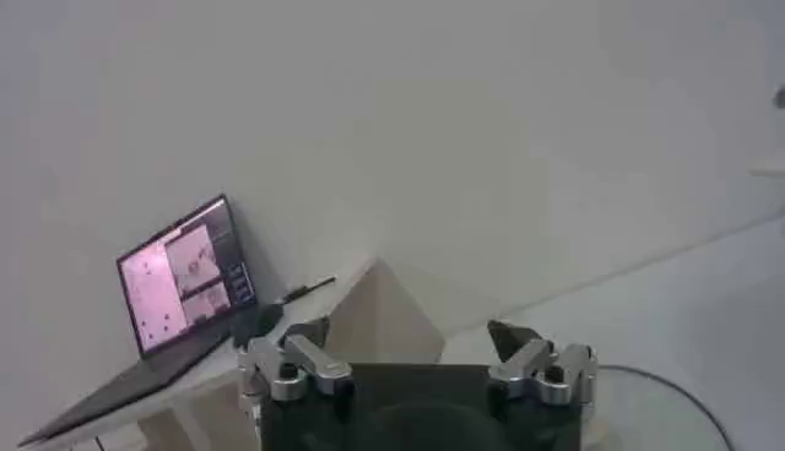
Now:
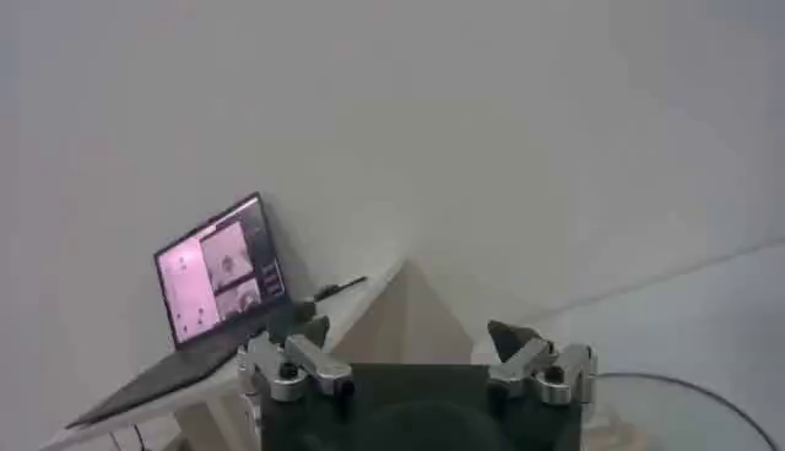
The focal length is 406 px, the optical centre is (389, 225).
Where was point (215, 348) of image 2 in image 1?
[181, 355]
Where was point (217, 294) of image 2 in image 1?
[184, 299]
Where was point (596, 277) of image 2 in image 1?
[563, 272]
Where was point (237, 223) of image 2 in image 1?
[203, 226]
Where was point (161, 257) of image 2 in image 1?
[124, 263]
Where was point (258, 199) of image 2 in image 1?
[224, 200]
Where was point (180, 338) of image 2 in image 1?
[146, 346]
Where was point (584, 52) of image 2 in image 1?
[547, 50]
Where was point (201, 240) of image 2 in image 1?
[166, 245]
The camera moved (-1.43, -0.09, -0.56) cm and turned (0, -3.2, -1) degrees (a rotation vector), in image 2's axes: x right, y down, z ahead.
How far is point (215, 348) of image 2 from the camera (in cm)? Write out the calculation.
In image 1: (181, 355)
Lens distortion: small
Without the rotation = (181, 355) rotated by (0, 3.2, 1) degrees = (207, 348)
Parallax in x = 207 − 215 = -8 px, too small to triangulate
Estimated depth ≈ 70.0 cm
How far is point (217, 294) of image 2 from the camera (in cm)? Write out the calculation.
In image 1: (184, 299)
Lens distortion: small
Without the rotation = (184, 299) rotated by (0, 3.2, 1) degrees = (210, 294)
Parallax in x = 210 − 217 = -7 px, too small to triangulate
Estimated depth ≈ 88.0 cm
